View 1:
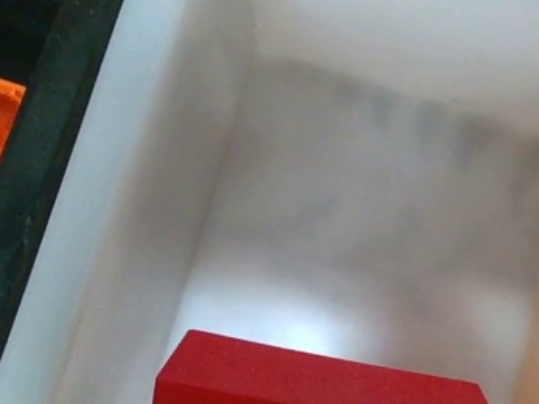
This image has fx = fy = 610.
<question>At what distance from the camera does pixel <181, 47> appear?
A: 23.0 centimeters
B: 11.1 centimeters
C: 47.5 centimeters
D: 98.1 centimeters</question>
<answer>B</answer>
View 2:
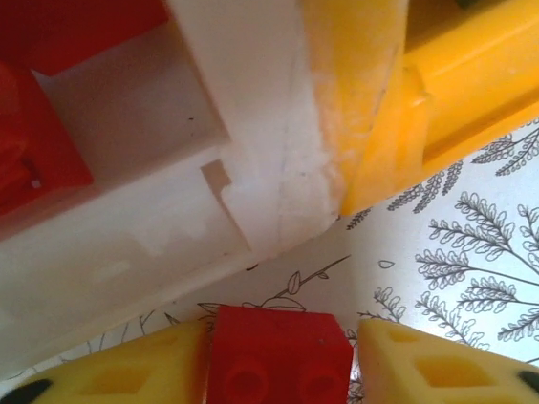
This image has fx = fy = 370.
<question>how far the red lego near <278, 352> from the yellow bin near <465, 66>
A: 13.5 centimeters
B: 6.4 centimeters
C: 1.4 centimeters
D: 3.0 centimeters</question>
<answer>B</answer>
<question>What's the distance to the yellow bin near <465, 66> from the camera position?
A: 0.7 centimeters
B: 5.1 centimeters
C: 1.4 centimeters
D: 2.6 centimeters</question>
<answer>B</answer>
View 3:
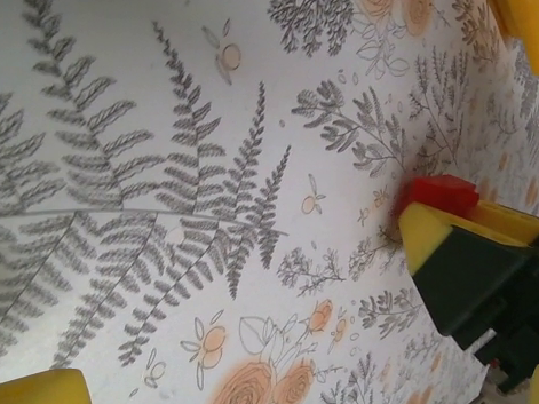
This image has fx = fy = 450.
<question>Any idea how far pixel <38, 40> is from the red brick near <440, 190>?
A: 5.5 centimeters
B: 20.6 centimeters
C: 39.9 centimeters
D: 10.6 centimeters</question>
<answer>B</answer>
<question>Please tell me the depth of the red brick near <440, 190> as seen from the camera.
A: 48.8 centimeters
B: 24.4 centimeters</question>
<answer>B</answer>
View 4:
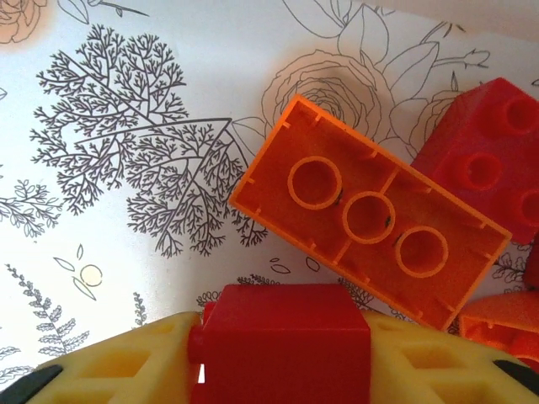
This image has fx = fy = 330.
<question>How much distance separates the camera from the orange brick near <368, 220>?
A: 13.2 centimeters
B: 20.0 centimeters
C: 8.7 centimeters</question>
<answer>C</answer>
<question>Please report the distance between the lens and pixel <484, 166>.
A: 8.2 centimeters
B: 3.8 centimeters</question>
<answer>A</answer>
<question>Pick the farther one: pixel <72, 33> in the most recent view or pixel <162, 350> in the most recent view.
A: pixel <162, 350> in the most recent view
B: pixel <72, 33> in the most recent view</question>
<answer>B</answer>
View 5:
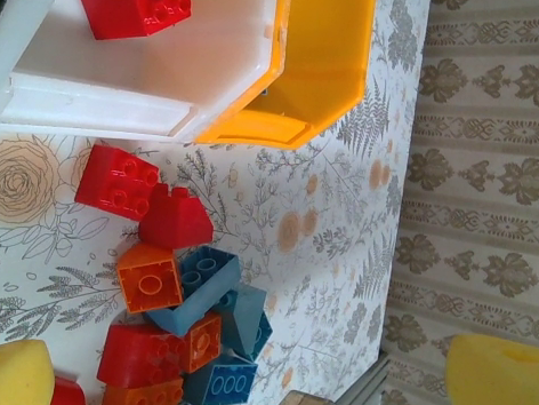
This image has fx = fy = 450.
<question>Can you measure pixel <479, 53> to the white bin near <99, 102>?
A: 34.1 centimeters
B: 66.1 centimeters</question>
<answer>B</answer>
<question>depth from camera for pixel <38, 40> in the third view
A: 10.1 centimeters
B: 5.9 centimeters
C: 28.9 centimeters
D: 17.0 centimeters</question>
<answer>A</answer>
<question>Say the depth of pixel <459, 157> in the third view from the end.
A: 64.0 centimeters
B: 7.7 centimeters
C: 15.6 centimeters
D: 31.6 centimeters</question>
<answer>D</answer>
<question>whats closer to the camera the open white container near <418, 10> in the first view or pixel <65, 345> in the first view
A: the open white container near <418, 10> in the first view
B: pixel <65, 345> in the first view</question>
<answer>B</answer>
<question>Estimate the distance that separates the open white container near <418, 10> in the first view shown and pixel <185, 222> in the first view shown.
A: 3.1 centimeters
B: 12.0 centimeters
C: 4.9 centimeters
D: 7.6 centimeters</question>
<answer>D</answer>
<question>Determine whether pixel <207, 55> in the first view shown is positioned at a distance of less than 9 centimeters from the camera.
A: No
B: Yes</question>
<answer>A</answer>
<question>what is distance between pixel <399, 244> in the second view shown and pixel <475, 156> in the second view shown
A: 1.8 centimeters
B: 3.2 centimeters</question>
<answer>B</answer>
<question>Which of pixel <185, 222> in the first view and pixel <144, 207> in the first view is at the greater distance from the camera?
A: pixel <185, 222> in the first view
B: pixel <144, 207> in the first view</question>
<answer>A</answer>
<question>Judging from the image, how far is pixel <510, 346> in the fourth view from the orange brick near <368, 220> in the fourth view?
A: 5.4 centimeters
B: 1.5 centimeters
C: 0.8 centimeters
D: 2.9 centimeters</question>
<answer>A</answer>
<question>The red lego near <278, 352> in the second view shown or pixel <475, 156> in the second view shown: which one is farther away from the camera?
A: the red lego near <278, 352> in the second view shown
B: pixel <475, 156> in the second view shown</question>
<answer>B</answer>
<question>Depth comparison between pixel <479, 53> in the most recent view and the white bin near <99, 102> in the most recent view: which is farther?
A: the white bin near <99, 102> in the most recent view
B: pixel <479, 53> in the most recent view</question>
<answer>B</answer>
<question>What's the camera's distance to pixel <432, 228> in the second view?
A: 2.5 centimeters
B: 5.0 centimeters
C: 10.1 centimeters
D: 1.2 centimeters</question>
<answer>C</answer>
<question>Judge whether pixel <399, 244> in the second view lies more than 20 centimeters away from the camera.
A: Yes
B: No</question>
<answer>B</answer>
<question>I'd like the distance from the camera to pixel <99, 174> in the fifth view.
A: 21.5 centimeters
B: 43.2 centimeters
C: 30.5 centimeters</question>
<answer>A</answer>
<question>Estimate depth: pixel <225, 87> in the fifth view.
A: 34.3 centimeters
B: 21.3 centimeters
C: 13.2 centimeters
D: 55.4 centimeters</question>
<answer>B</answer>
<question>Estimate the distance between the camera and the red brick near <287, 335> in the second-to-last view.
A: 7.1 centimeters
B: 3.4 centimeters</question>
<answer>A</answer>
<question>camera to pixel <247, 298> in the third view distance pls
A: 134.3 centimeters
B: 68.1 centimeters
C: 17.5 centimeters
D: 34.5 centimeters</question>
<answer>C</answer>
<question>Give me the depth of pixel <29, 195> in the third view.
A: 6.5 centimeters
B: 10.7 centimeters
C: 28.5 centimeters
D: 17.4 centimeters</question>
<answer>B</answer>
